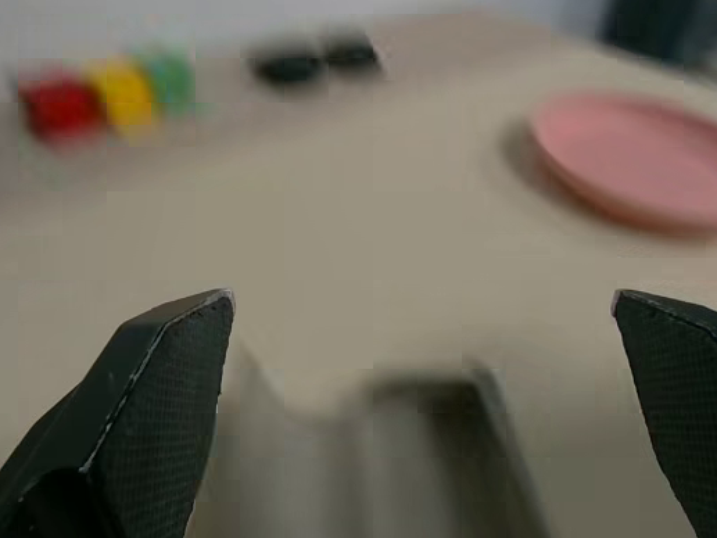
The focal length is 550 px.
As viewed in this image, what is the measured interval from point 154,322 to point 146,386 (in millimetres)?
13

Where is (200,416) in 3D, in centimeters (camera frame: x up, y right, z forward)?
(-2.3, -2.5, 8.7)

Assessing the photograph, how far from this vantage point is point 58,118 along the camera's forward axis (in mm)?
414

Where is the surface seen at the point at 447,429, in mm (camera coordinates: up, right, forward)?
(-66, 36, 226)

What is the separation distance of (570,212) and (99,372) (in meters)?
0.357

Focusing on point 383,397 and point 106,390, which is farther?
point 383,397

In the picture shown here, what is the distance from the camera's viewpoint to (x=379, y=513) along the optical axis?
0.656 ft

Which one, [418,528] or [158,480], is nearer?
[158,480]

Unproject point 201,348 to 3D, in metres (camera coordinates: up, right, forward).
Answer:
(-0.013, -0.025, 0.089)

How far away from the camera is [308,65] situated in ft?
1.722

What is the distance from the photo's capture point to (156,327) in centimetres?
7.7

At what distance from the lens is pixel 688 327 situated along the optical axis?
0.079m

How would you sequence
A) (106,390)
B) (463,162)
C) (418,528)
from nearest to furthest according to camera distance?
1. (106,390)
2. (418,528)
3. (463,162)

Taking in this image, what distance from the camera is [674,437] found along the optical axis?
3.24 inches

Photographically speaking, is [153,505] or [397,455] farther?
[397,455]

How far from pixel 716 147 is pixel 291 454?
17.19 inches

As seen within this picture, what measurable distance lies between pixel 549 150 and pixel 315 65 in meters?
0.243

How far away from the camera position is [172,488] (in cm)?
7.5

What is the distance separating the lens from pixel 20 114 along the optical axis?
442 millimetres

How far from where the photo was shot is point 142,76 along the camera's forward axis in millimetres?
444

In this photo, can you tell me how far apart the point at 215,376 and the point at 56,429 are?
0.111 ft

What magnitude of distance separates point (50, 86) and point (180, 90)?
0.098 metres

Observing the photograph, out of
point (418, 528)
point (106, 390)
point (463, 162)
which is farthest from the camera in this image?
point (463, 162)
